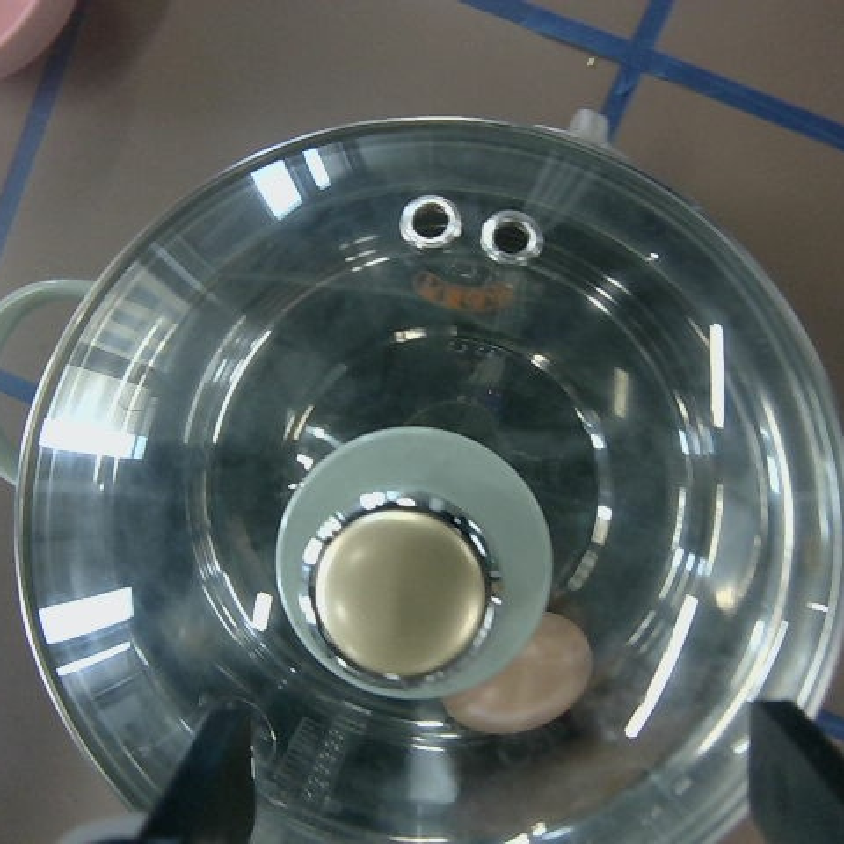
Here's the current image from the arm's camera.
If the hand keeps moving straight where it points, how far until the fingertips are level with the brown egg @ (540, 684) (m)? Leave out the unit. 0.132
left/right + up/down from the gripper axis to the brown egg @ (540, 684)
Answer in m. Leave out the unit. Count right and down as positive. +0.027, +0.049
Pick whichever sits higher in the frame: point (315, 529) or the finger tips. point (315, 529)
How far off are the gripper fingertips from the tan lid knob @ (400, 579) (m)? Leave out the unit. 0.034
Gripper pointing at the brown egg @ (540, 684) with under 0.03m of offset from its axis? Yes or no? no
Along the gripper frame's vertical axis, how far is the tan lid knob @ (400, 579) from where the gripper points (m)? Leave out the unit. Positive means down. -0.025
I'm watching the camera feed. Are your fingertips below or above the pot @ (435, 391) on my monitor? below
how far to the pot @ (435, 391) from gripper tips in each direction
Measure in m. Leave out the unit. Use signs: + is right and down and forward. -0.012, -0.056, +0.164
